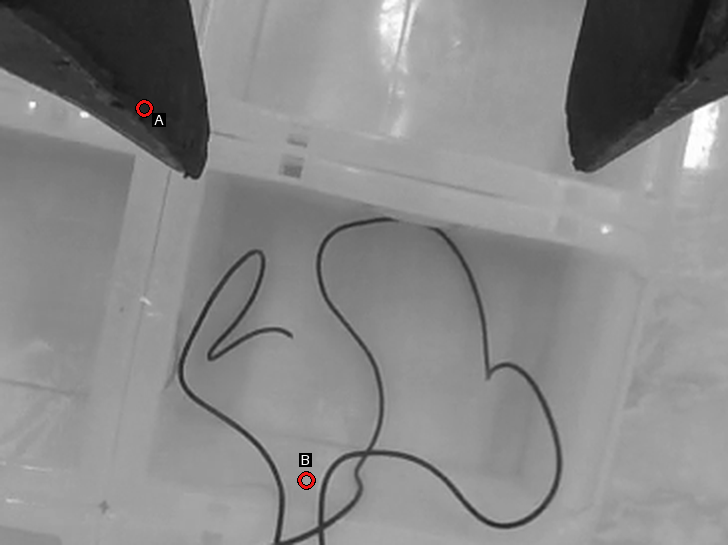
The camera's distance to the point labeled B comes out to 28 cm.
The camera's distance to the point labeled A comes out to 11 cm.
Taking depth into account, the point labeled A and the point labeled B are 19 cm apart.
